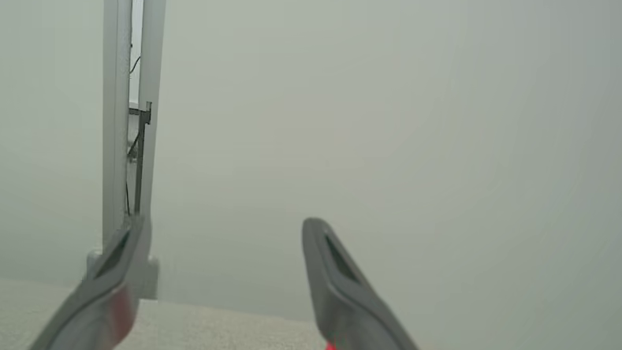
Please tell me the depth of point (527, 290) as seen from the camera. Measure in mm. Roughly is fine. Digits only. 720
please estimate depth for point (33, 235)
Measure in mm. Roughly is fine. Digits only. 566
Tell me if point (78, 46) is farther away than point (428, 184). no
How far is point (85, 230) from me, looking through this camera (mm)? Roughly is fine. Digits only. 580
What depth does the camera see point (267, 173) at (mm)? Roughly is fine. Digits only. 608
